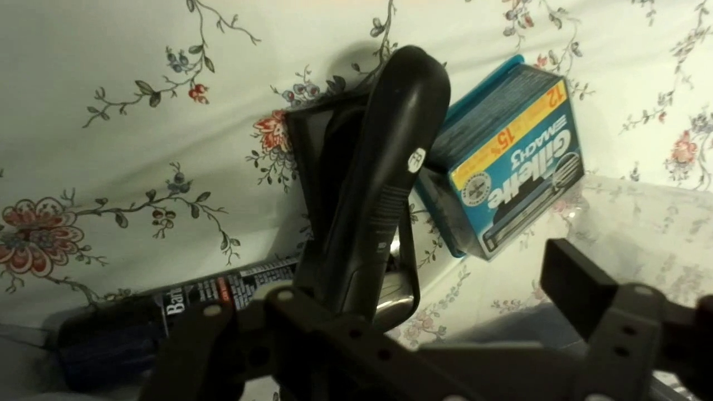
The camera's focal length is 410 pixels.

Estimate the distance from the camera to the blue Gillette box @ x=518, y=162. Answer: around 0.235 meters
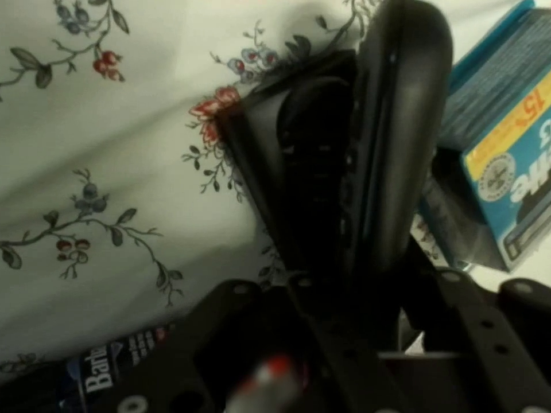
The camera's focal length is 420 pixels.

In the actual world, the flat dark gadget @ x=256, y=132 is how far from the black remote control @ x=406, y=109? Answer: around 0.052 meters
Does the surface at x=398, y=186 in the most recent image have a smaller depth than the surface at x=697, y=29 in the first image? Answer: yes
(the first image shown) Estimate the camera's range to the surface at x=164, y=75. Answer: around 0.178 meters
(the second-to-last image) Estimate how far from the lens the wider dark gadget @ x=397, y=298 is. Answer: around 0.262 meters
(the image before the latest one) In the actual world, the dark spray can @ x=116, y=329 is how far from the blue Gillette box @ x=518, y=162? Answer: around 0.227 meters
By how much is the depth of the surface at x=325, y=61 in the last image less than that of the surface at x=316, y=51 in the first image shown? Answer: 0.044 meters
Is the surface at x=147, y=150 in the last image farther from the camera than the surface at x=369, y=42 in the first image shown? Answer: no
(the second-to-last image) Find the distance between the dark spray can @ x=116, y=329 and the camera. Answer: around 0.194 meters
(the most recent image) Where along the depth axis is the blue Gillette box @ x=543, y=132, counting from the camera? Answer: around 0.173 meters
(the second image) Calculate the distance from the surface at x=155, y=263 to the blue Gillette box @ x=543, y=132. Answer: around 0.167 meters
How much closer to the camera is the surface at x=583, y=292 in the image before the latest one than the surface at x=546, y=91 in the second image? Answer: 0.035 meters
